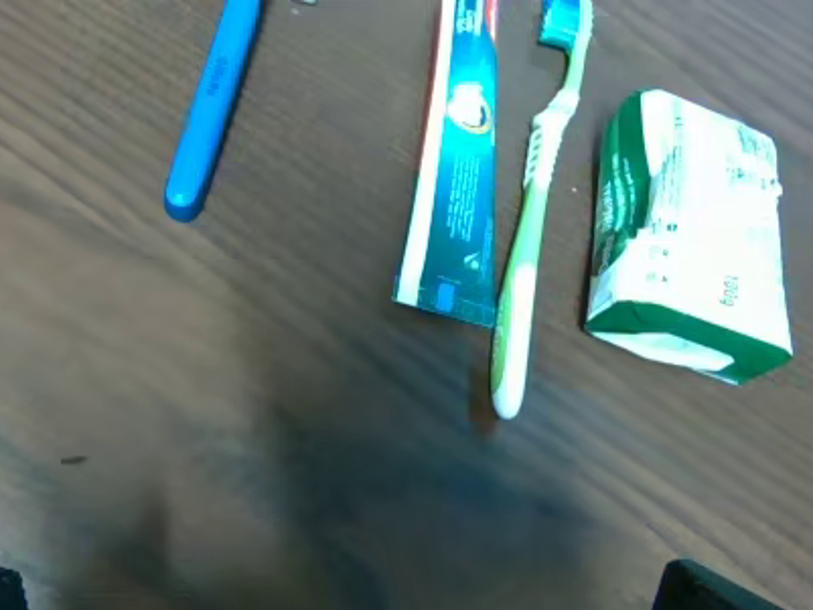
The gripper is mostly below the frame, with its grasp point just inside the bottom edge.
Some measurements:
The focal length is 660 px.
The off-center distance of the green-white packet from the gripper centerline is 4in right.
To aim the arm at the toothbrush located at (544,142), jog it 3in right and 2in up.
The gap between the jaw tips and the toothpaste tube located at (449,274) is about 5in.
The approach depth from the fingertips to the green-white packet is about 4in.
